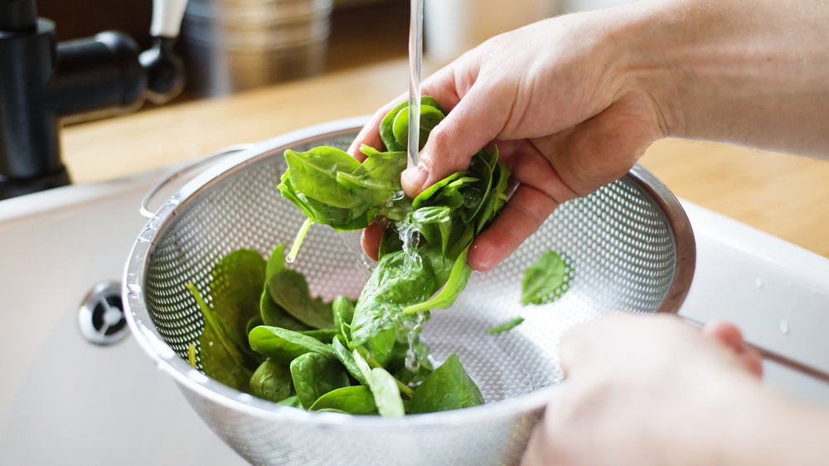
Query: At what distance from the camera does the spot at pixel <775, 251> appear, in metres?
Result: It's roughly 0.605 m from the lens.
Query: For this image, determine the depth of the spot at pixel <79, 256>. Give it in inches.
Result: Somewhere near 25.5 in.
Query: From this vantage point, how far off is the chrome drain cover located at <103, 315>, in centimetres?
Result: Close to 65.1 cm.
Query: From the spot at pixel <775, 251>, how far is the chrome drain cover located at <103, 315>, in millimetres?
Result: The distance is about 341 mm.
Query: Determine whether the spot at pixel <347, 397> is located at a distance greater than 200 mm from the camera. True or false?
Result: true
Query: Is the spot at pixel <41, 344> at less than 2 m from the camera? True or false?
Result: true
